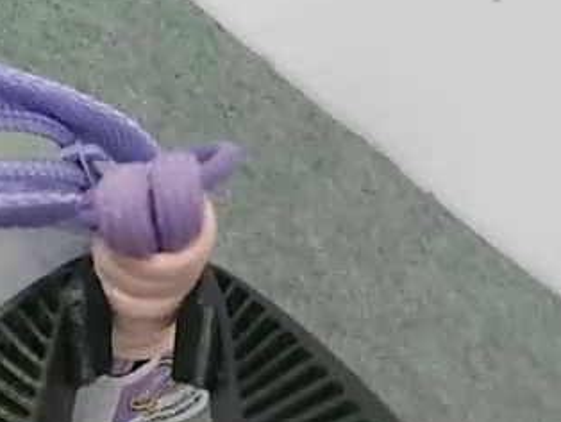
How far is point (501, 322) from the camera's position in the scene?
0.535 metres

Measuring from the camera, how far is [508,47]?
487mm

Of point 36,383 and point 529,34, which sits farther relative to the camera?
point 529,34

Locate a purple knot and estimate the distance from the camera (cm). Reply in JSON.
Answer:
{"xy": [154, 202], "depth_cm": 11.1}

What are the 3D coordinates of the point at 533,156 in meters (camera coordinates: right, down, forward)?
(0.160, -0.035, 0.529)

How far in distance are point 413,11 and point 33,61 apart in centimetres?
22.9

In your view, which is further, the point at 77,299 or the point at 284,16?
the point at 284,16

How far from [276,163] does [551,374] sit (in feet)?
0.724

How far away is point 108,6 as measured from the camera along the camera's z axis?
47.0cm

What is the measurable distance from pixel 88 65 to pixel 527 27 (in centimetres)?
25.4

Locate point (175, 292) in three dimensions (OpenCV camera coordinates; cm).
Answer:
(-1.6, 1.2, 12.2)

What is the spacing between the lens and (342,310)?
45.6 cm

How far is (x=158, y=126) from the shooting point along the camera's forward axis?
1.454 feet

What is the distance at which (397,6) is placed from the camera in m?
0.489

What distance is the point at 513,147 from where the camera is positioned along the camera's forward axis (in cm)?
52.9

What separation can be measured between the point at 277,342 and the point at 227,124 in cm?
37.3

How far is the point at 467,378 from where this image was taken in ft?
1.604

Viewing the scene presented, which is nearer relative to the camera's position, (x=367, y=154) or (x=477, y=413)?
(x=477, y=413)
